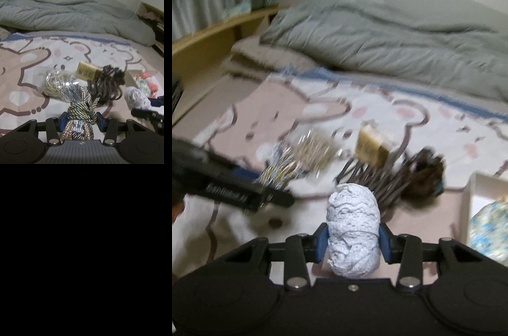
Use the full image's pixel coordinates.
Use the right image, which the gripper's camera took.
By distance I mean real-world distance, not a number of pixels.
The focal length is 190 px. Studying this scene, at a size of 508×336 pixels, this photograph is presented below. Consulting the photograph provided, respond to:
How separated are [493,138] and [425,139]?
7.18 inches

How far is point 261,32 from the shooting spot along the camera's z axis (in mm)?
863

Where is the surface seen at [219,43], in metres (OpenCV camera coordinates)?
(-0.721, -0.742, 0.788)

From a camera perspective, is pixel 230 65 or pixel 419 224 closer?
pixel 419 224

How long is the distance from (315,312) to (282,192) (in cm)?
13.3

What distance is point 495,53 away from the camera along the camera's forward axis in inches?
19.68

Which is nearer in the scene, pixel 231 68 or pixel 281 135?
pixel 281 135

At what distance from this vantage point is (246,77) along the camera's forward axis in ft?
2.398

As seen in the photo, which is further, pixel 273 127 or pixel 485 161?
pixel 273 127

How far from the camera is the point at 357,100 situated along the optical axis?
46.0 cm

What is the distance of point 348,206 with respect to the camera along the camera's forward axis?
0.126 metres

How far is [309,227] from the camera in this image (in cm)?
25.1

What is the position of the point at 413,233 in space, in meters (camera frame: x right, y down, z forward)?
(0.096, 0.086, 0.229)

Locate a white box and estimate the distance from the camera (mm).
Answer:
(488, 191), 231 mm

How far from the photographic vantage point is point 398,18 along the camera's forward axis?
2.280ft

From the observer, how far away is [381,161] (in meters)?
0.284

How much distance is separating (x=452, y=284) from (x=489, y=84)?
0.719 meters

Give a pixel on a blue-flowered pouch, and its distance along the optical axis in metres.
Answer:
(493,233), 0.179 metres

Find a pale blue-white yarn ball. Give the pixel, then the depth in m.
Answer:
(353, 233), 0.116 m

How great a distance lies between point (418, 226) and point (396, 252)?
0.170 m
